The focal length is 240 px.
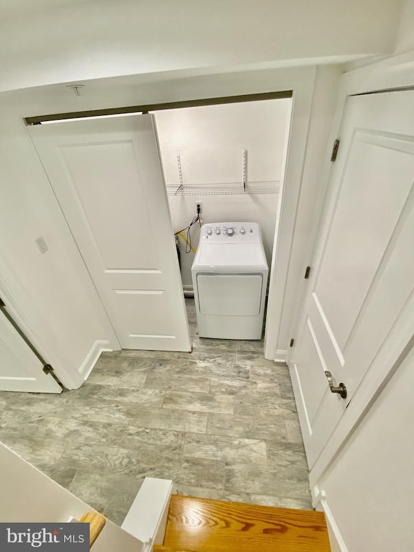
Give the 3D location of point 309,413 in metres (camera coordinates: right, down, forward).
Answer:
(0.62, 0.83, 1.43)

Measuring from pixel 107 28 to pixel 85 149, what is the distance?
0.61m

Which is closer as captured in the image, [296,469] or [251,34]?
[251,34]

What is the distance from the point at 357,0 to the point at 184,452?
2.26 meters

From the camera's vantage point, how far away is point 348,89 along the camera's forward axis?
96 cm

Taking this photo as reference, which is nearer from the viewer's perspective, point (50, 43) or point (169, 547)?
point (50, 43)

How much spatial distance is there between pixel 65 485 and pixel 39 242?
1.51 m

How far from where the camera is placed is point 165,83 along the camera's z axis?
1.10 m

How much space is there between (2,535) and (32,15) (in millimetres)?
1469

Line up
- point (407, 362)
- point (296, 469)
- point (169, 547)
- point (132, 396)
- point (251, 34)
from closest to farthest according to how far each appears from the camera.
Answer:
point (407, 362) → point (251, 34) → point (169, 547) → point (296, 469) → point (132, 396)

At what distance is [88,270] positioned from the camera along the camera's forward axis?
181cm

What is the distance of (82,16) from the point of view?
2.69 ft

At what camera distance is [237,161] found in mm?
2057

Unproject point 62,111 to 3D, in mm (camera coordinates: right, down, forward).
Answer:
(-744, -845, 1211)

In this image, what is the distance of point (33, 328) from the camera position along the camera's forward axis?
1570 mm

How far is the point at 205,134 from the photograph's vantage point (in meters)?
2.00

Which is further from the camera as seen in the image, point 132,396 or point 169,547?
point 132,396

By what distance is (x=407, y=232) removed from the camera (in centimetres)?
63

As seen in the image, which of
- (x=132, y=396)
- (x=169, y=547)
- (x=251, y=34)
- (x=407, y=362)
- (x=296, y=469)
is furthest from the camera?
(x=132, y=396)

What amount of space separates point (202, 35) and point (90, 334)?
213 cm

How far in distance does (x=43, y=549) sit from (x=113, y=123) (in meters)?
1.53

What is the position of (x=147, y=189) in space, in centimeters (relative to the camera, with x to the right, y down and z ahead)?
(-36, -52, 140)

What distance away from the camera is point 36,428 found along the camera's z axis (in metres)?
1.73
